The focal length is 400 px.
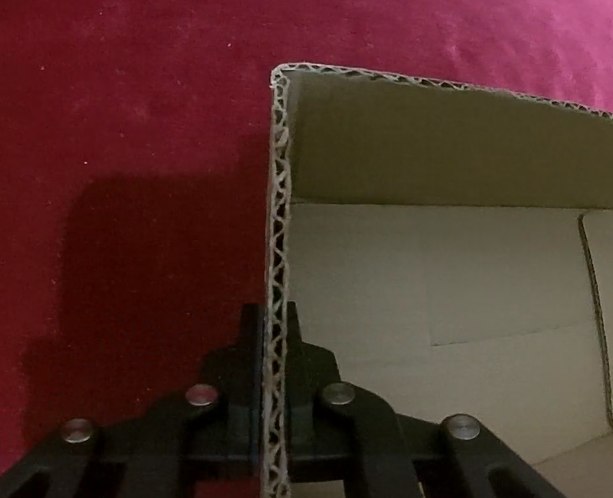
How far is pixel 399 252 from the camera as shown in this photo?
0.485ft

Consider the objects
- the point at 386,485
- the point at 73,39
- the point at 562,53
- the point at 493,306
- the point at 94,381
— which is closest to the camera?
the point at 386,485

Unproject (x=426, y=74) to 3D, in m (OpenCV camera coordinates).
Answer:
(0.064, -0.088, 0.186)

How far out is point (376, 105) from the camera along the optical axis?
0.331ft

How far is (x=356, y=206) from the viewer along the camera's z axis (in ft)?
0.496

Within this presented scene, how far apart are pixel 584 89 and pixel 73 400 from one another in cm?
32.5

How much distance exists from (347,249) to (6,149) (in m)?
0.161

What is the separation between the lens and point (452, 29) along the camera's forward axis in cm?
20.4

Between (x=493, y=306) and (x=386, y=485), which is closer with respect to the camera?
(x=386, y=485)

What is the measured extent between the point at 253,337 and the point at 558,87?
237mm

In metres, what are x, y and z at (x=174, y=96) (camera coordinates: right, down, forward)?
(-0.059, -0.069, 0.164)

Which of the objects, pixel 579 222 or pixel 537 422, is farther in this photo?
pixel 579 222

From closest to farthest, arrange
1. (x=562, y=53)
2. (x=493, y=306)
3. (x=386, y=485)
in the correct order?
(x=386, y=485) → (x=493, y=306) → (x=562, y=53)

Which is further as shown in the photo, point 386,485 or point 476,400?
point 476,400

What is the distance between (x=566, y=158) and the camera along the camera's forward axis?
12.3 centimetres

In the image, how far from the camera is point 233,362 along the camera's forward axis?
0.087m

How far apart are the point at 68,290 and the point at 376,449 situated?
0.119m

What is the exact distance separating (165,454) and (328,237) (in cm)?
9.9

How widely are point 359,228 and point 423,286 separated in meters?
0.032

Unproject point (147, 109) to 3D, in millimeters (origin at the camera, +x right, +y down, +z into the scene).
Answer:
(-70, -62, 160)

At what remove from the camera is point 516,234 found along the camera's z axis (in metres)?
0.157

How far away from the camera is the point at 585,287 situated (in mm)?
154

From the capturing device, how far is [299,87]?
94mm
